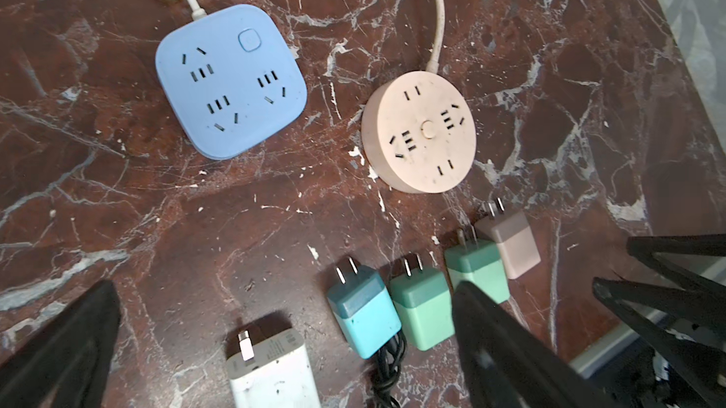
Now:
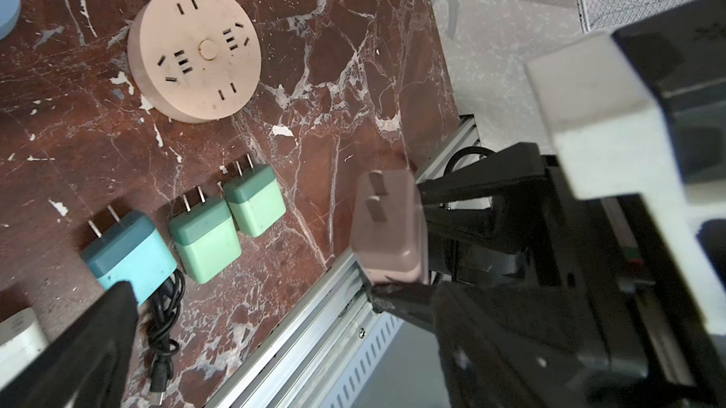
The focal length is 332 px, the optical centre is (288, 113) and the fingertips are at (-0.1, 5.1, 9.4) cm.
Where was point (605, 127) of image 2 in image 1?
out of view
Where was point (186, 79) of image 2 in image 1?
[411, 155]
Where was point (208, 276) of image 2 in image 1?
[427, 344]
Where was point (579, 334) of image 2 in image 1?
out of view
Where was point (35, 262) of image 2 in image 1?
[297, 292]
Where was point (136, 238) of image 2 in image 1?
[372, 291]
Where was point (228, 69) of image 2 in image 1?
[446, 147]
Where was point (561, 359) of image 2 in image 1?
out of view
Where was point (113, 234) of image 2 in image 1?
[354, 283]
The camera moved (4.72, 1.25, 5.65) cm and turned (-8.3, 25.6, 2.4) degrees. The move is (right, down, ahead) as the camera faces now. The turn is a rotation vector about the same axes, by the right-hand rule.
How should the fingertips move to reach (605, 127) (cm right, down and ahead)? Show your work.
In image 1: out of view, so can't triangulate
Depth ≈ 7.6 cm
Right of the camera = (x − centre x) × depth / focal length = (605 − 288) × 7.6 / 332 = 7.3 cm
Down from the camera = (y − centre y) × depth / focal length = (127 − 113) × 7.6 / 332 = 0.3 cm
From the fingertips = (right, down, depth) − fingertips = (7.3, 0.3, 7.6) − (-0.1, 5.1, 9.4) = (7.4, -4.8, -1.8) cm
Would the fingertips close on that exact spot? no
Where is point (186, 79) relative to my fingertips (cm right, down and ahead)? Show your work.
In image 1: (411, 155)
Lens distortion: small
Corrected for the turn = (411, 155) rotated by (8.3, -25.6, -2.4) degrees = (257, 103)
Parallax in x = 257 − 186 = 71 px
Pixels from centre = 257 − 288 = -31 px
Depth = (focal length × move right − pixels from centre × move ahead) / parallax = (332 × 4.72 − (-31) × 5.65) / 71 = (1567.04 − (-175.15)) / 71 = 1742.19 / 71 = 24.5 cm
Right of the camera = (x − centre x) × depth / focal length = (186 − 288) × 24.5 / 332 = -7.5 cm
Down from the camera = (y − centre y) × depth / focal length = (79 − 113) × 24.5 / 332 = -2.5 cm
From the fingertips = (right, down, depth) − fingertips = (-7.5, -2.5, 24.5) − (-0.1, 5.1, 9.4) = (-7.4, -7.6, 15.1) cm
Would the fingertips close on that exact spot? no
